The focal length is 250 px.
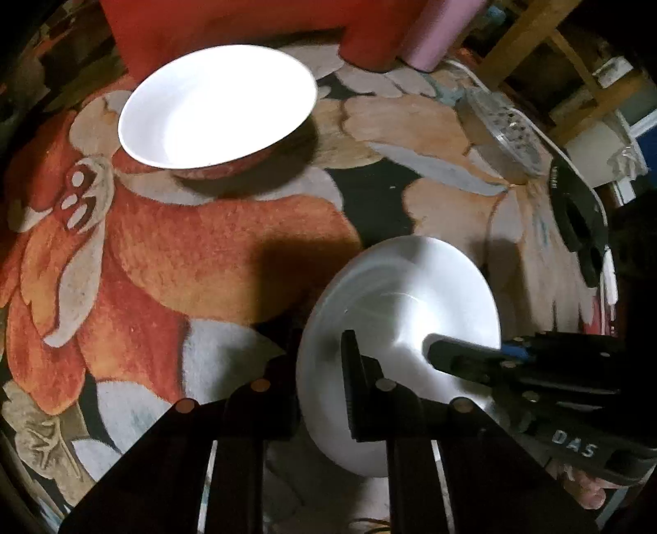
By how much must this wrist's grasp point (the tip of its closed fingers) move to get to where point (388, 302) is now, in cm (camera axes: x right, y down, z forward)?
(3.7, -1.8, 1.4)

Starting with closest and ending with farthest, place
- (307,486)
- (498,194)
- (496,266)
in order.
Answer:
(307,486), (496,266), (498,194)

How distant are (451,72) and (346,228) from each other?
0.362 meters

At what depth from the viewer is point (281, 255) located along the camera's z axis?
143 millimetres

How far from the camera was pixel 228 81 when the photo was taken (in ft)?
0.409

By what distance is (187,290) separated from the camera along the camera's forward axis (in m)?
0.125

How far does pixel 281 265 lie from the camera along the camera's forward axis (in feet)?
0.466

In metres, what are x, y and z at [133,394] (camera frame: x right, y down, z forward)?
(-0.112, 0.070, 0.102)

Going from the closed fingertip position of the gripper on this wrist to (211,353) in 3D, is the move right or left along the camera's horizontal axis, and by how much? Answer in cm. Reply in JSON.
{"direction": "left", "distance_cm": 6.2}

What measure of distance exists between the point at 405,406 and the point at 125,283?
0.154 metres

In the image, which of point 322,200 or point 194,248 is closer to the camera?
point 194,248

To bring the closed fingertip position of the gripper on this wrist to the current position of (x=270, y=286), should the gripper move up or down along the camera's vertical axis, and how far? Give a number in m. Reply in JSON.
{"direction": "up", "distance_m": 0.027}

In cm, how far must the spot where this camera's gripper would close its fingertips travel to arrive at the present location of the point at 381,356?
3.7

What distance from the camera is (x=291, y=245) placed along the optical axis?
14.6 cm

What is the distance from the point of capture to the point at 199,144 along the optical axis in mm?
129

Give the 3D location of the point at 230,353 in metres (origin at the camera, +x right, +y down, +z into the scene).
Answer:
(-0.052, 0.043, 0.124)

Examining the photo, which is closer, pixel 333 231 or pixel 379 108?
pixel 333 231

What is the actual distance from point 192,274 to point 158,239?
0.032m

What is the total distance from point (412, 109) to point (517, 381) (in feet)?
0.826

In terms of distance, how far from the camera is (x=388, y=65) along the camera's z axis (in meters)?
0.210

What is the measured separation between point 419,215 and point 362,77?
0.546 ft

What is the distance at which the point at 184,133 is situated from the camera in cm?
12.7

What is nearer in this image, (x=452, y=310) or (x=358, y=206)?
(x=452, y=310)

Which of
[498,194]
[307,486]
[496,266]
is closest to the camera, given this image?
[307,486]

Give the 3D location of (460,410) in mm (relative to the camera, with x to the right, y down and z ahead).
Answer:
(42, 44, 63)

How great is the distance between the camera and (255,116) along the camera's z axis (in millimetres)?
131

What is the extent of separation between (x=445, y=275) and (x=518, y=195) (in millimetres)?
215
